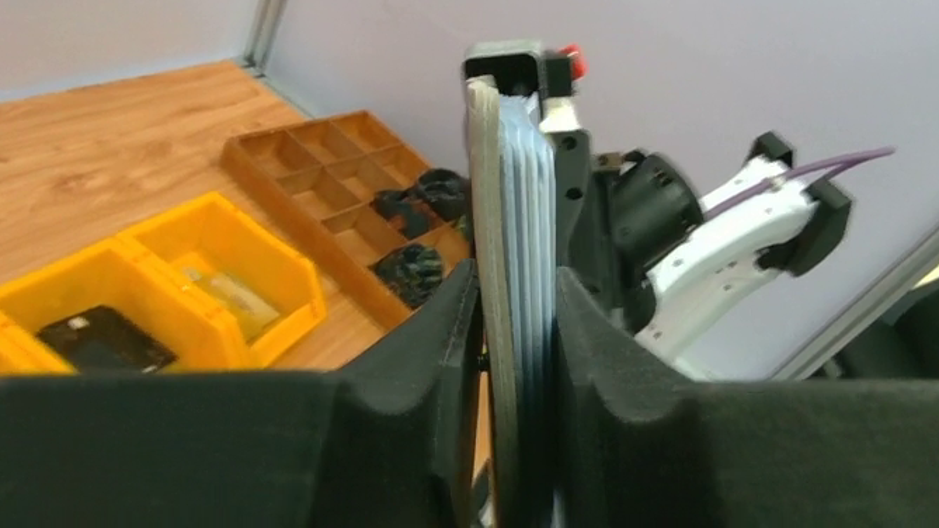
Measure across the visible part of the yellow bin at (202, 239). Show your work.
Real size ≈ 18.4 cm
Opposite edges: (173, 209), (304, 334)
Apparent size = √((304 - 173)² + (334 - 209)²) = 181 px
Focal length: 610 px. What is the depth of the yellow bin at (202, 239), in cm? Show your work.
Depth = focal length · real size / apparent size = 610 · 18.4 / 181 = 62.0 cm
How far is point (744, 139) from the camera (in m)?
0.823
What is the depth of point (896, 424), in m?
0.033
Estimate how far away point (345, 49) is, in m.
1.005
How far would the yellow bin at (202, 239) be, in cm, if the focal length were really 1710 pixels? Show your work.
Depth = focal length · real size / apparent size = 1710 · 18.4 / 181 = 173.8 cm
